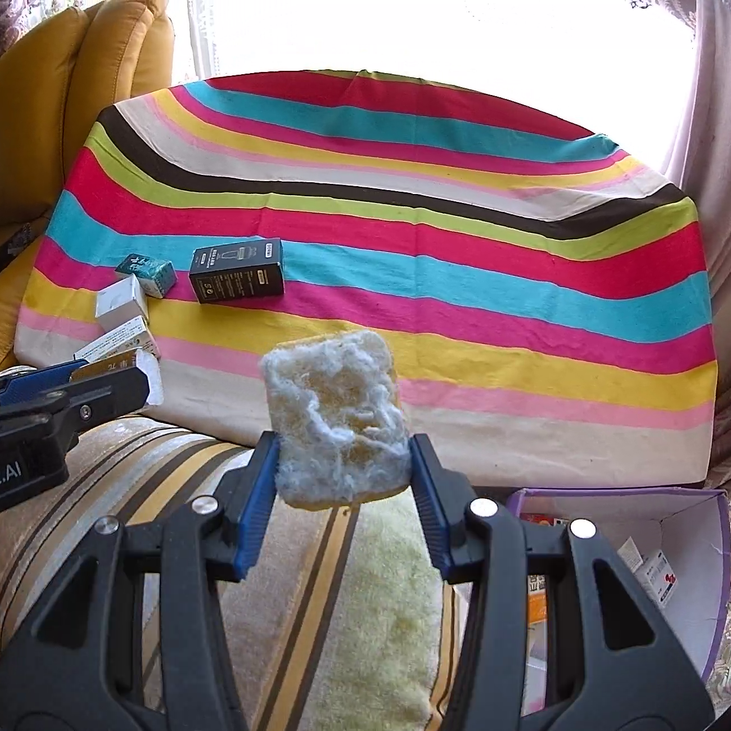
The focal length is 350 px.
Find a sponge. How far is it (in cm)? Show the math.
Position in the image: (335, 415)
Edge pixels: (273, 430), (401, 410)
Span in pixels = sqrt((401 - 273)^2 + (430 - 410)^2) = 130 px
Real span ≈ 4.3 cm
Depth = focal length * real span / span in pixels = 350 * 4.3 / 130 = 11.6 cm
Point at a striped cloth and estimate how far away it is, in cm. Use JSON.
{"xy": [529, 273], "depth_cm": 35.0}
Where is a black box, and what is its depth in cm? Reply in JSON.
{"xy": [239, 270], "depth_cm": 28.1}
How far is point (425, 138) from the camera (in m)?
0.523
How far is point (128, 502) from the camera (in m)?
0.130
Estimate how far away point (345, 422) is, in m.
0.111
